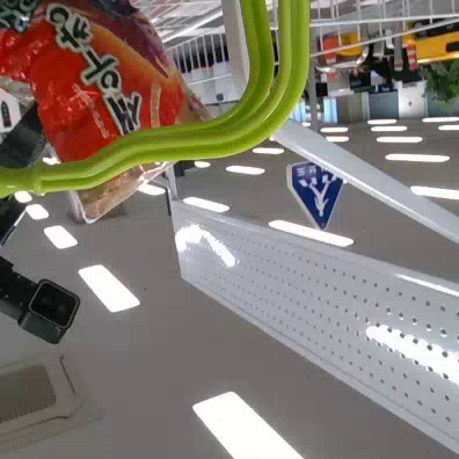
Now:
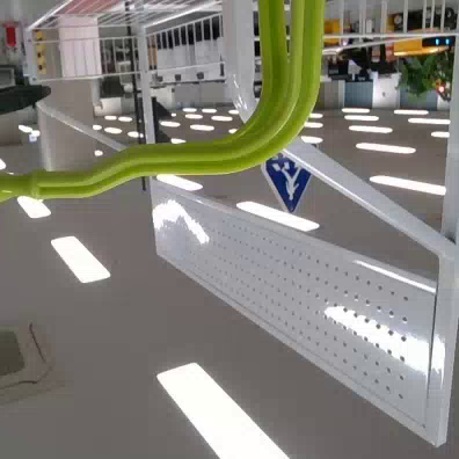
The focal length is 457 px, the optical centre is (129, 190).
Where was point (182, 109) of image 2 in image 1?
hidden
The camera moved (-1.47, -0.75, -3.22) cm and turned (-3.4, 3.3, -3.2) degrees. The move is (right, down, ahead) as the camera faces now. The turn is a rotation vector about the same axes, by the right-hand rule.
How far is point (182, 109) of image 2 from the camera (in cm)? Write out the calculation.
Same point in image 1: hidden, so can't triangulate
Estimated depth ≈ 887.2 cm
